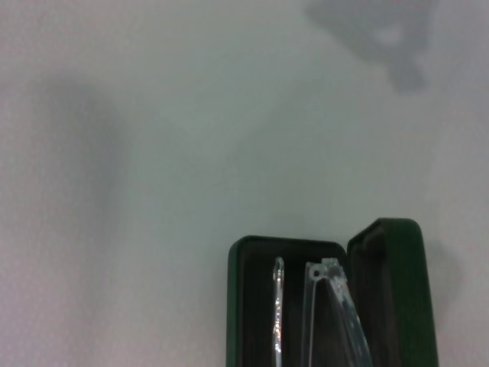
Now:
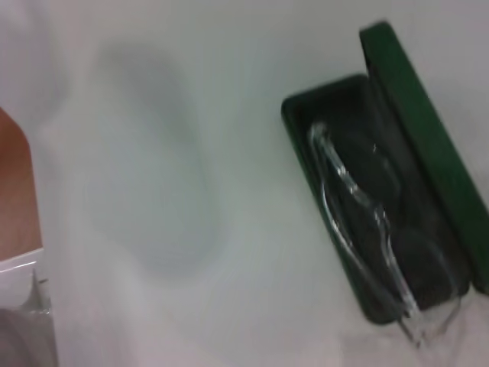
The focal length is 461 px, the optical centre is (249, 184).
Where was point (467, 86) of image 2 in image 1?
[443, 310]
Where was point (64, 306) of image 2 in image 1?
out of view
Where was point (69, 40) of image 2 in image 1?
[5, 50]
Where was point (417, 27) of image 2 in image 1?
[413, 217]
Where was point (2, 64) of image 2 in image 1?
out of view
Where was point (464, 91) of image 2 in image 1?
[439, 315]
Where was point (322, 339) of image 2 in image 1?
out of view
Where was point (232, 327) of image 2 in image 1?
out of view
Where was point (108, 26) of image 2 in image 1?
[63, 55]
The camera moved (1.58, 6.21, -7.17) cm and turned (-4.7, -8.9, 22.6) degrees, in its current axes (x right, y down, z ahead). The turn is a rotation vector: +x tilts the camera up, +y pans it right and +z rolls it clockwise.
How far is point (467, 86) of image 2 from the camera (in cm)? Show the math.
Match in image 1: (443, 310)
Lens distortion: small
With the camera's turn undone = (443, 310) rotated by (4.7, 8.9, -22.6) degrees = (559, 176)
Shift in x = 559 - 467 = 92 px
Pixels from centre = 559 - 249 = 310 px
Depth = (focal length * move right - pixels from centre * move ahead) / shift = (461 * 1.58 - 310 * (-7.17)) / 92 = (728.38 - (-2222.7)) / 92 = 2951.08 / 92 = 32.1 cm
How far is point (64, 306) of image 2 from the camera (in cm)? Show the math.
Match in image 1: out of view, so can't triangulate
Depth ~ 30.3 cm
